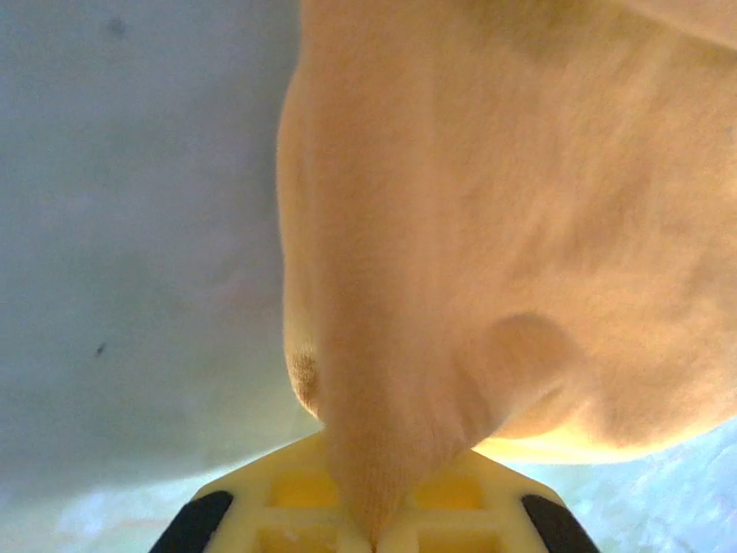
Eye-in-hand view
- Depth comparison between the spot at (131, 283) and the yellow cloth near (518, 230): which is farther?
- the yellow cloth near (518, 230)
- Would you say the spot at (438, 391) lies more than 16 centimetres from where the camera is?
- no
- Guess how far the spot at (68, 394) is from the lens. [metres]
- 0.072 metres
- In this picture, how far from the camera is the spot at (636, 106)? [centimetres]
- 9.5 centimetres
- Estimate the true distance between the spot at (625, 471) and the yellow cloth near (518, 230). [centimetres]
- 13.4 centimetres
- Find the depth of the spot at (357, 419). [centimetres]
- 7.5 centimetres
